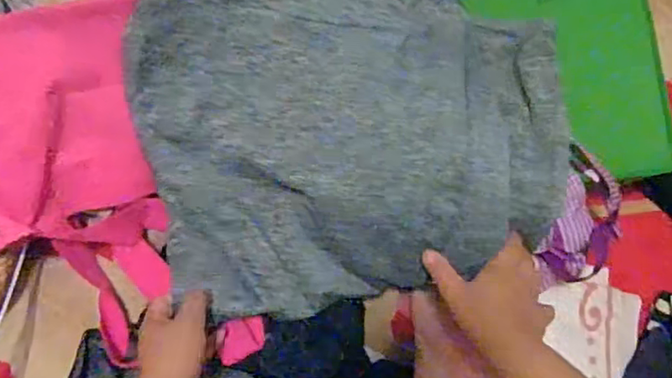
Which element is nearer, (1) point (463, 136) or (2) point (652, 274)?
(1) point (463, 136)

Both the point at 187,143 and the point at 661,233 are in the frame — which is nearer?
the point at 187,143

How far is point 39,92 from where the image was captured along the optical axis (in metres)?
0.559

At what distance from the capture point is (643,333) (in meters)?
0.653

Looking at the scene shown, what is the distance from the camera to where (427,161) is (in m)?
0.529

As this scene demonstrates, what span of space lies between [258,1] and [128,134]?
186 millimetres

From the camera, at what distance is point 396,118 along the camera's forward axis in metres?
0.538

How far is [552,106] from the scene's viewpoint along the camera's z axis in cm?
55.6

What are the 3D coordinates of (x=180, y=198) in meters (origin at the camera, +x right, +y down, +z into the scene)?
(-0.148, 0.009, 0.588)

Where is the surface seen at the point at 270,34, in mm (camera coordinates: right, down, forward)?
(-61, -147, 585)

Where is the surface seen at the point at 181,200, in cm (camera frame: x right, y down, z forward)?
(-14.6, 1.1, 58.8)

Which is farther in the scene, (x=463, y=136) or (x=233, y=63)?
(x=233, y=63)

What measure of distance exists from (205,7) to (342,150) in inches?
7.41

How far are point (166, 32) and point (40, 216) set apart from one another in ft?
0.683

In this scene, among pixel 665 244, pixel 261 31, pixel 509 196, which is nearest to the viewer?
pixel 509 196

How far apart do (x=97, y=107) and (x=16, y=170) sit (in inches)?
3.59

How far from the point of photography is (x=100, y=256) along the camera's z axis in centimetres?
62.5

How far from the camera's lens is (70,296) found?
2.403 ft

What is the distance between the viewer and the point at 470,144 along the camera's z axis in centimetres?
53.2

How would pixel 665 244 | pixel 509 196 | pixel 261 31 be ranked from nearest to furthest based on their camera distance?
pixel 509 196 < pixel 261 31 < pixel 665 244

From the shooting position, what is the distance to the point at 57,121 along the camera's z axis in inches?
22.63

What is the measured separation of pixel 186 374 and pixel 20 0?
42.5 cm

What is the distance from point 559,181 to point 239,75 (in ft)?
1.027
